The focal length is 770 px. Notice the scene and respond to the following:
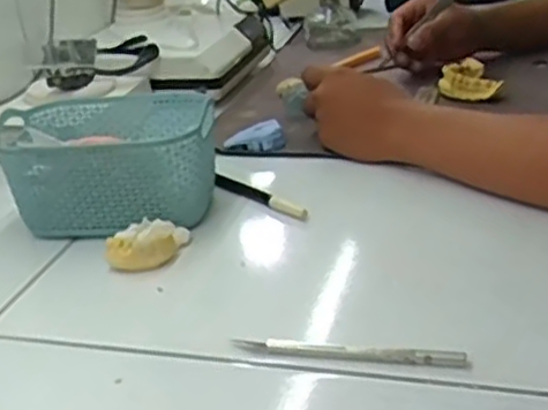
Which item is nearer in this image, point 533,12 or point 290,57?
point 533,12

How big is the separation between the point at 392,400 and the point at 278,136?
0.37 m

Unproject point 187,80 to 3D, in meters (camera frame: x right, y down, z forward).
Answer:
(-0.096, -0.138, 0.848)

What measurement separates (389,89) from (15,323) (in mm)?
389

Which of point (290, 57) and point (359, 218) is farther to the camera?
point (290, 57)

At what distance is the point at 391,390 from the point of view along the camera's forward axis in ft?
1.38

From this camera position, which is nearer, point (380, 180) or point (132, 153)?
point (132, 153)

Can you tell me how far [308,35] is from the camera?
106.9cm

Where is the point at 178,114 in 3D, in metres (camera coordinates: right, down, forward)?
(-0.083, -0.078, 0.664)

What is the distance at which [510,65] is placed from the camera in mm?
896

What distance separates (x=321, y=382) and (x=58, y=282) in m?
0.33

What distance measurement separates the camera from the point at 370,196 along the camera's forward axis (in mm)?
650

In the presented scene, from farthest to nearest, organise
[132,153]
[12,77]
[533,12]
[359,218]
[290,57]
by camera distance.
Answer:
[290,57], [533,12], [12,77], [359,218], [132,153]

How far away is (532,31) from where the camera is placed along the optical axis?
3.129 ft

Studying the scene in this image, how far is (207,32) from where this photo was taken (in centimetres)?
99.9

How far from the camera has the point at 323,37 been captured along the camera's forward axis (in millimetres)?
1057

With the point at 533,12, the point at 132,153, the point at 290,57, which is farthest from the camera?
the point at 290,57

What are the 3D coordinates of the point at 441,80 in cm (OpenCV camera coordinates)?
(18.1, -13.5, 83.1)

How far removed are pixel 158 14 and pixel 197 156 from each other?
43.5cm

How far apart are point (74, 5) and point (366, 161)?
18.69 inches

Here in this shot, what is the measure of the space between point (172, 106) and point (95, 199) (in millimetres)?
123

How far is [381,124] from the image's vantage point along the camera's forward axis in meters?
0.68

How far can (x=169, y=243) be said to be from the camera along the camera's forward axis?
0.56 meters
